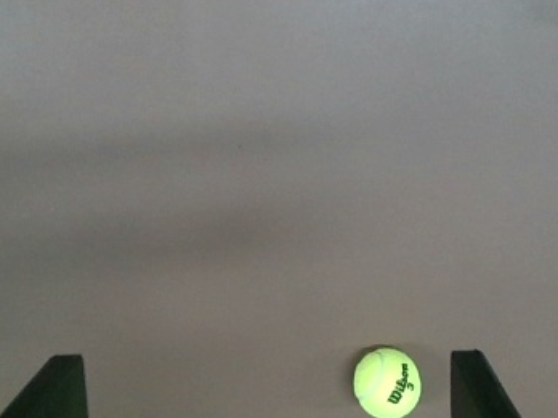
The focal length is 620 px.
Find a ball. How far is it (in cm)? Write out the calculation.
Location: (387, 383)
Edge pixels: (353, 384), (420, 384)
Span in the image = 420 - 353 = 67 px
Real span ≈ 6.7 cm
Depth = focal length × real span / span in the image = 620 × 6.7 / 67 = 62.0 cm
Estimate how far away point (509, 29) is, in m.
0.601
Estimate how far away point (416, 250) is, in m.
0.641
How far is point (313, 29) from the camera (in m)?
0.607
